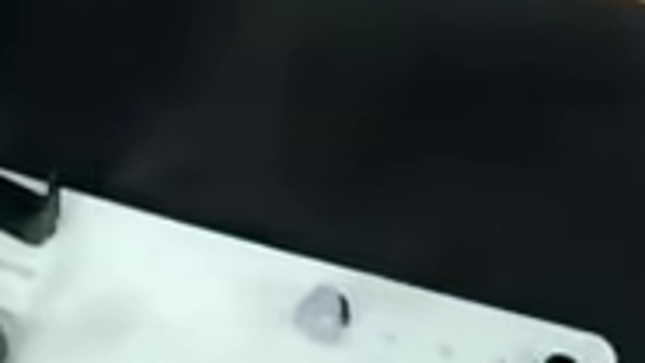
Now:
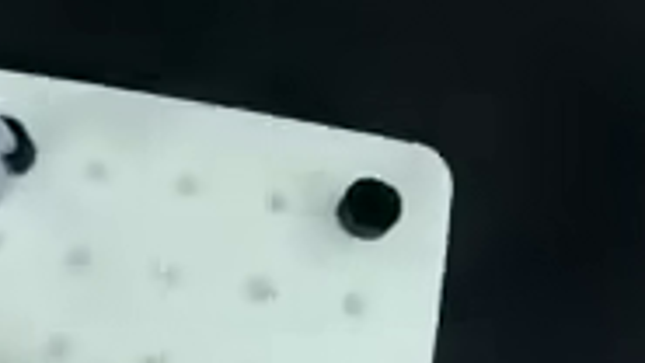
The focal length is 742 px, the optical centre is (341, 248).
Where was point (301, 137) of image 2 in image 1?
[521, 326]
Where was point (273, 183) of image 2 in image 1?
[500, 352]
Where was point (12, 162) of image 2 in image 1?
[335, 323]
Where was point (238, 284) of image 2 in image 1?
out of view
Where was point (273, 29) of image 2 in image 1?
[507, 253]
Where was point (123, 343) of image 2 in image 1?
out of view
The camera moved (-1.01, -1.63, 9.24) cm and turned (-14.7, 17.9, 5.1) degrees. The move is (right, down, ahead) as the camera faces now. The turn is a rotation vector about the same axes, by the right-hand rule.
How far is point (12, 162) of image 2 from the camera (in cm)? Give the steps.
Same point in image 1: (335, 323)
Lens distortion: too large to triangulate
Depth by eye ≈ 14.7 cm
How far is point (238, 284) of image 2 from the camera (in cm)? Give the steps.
Same point in image 1: out of view, so can't triangulate
Depth by eye ≈ 15.8 cm
